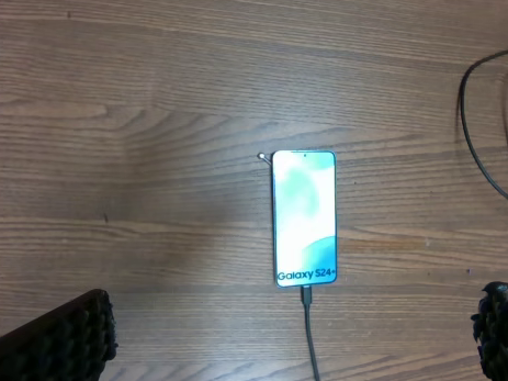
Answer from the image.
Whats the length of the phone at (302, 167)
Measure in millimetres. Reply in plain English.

The longest visible dimension of the phone at (302, 167) is 156 mm.

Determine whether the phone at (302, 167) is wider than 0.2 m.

no

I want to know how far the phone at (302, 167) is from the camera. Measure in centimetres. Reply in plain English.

From the viewpoint of this photo, the phone at (302, 167) is 41.2 cm away.

